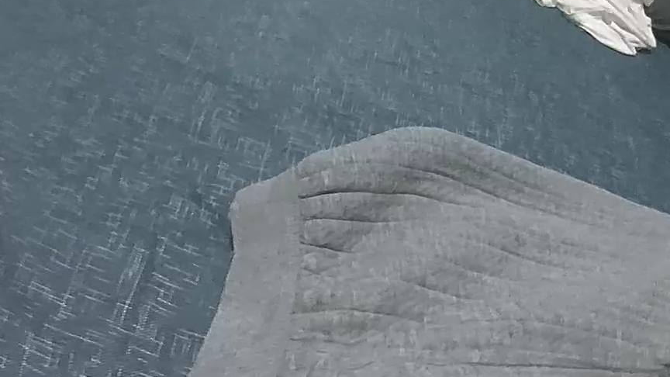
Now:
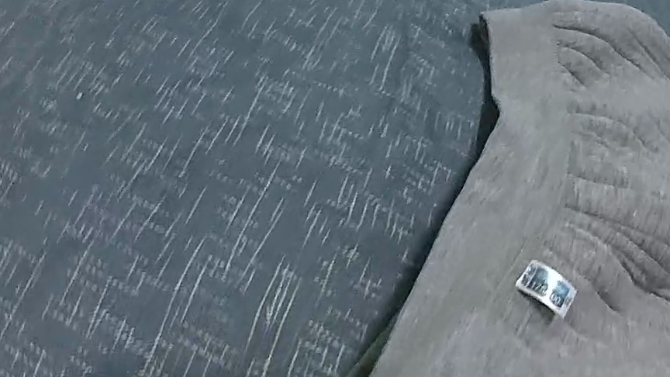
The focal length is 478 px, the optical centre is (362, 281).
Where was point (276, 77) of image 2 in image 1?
[38, 332]
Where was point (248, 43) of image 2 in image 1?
[19, 299]
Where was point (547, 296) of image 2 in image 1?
out of view
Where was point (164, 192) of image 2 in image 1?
out of view
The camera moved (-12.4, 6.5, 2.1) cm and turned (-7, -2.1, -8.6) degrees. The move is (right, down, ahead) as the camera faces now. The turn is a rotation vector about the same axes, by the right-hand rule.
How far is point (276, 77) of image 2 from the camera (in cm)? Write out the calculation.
Match in image 1: (38, 332)
Lens distortion: too large to triangulate
Depth by eye ≈ 19.3 cm
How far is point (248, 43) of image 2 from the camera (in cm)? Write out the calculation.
Match in image 1: (19, 299)
Lens distortion: too large to triangulate
Depth by eye ≈ 19.4 cm
